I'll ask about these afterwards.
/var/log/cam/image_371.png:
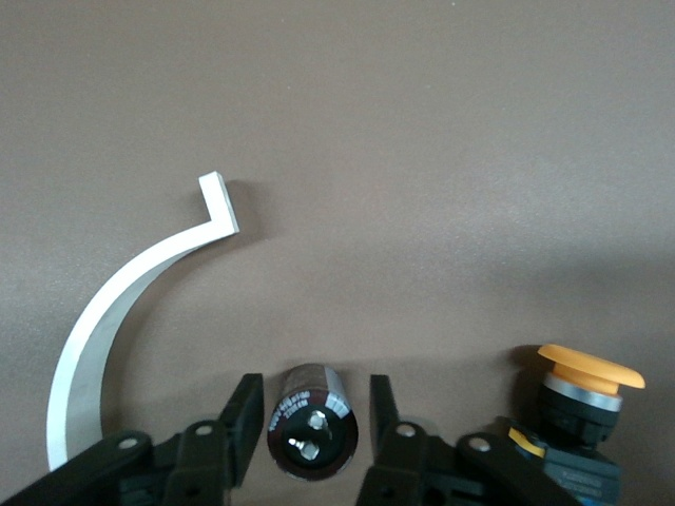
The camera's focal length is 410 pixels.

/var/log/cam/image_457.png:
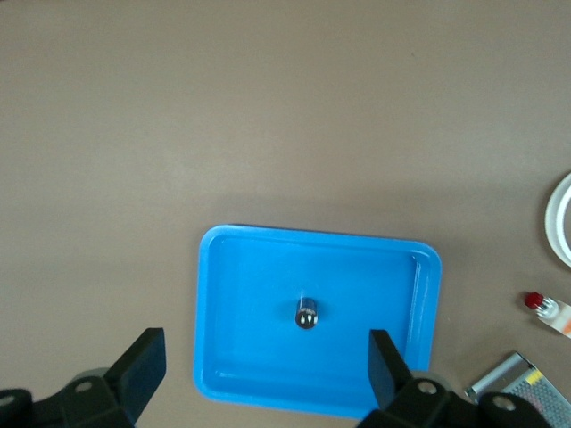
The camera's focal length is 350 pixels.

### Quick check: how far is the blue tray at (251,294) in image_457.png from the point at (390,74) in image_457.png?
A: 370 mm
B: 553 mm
A

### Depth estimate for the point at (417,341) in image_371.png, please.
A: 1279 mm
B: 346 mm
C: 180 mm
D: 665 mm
C

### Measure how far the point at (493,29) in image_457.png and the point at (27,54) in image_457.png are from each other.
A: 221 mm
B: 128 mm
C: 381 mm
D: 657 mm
D

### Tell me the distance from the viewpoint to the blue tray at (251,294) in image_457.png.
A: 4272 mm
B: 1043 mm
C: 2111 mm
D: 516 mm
D

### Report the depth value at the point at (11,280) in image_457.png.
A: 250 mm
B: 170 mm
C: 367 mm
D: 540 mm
D

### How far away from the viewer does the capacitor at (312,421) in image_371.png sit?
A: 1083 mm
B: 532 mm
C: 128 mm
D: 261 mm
C

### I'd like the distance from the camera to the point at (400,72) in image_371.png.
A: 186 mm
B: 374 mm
A

